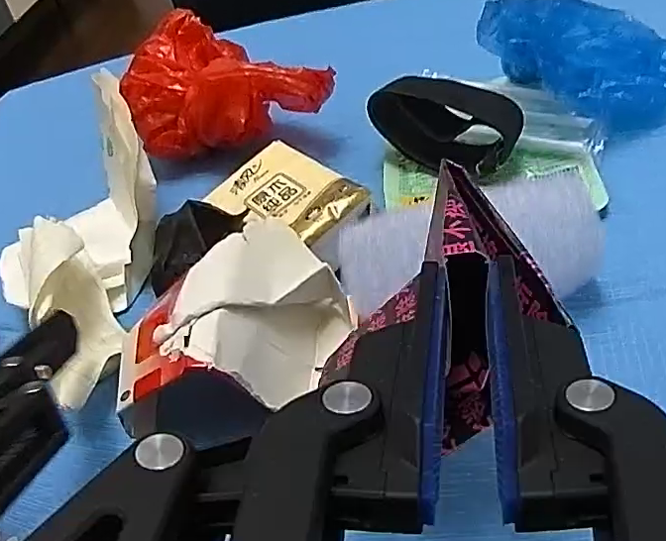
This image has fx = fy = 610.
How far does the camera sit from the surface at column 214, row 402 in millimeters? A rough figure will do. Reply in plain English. The depth is 207 millimeters.
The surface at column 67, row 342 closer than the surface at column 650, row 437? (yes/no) No.
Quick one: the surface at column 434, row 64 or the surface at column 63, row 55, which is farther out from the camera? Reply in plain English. The surface at column 63, row 55 lies farther out.
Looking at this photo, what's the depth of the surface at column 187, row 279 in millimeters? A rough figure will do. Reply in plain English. Roughly 215 millimeters from the viewpoint.
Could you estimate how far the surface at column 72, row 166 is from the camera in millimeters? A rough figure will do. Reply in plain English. 394 millimeters.
